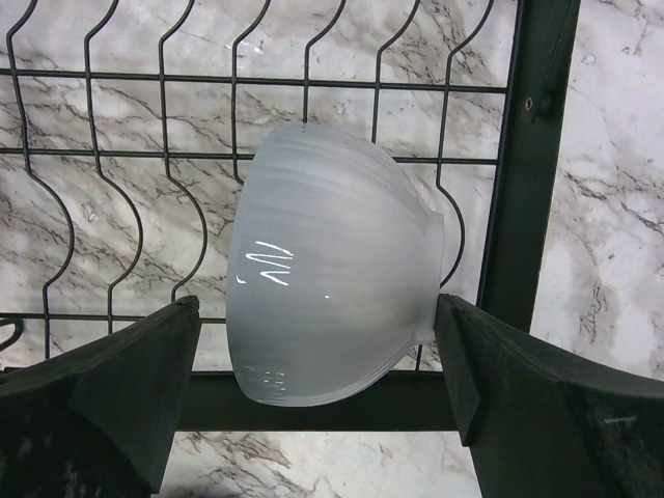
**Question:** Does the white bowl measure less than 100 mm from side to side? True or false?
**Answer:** true

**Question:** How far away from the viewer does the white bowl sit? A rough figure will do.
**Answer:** 132 mm

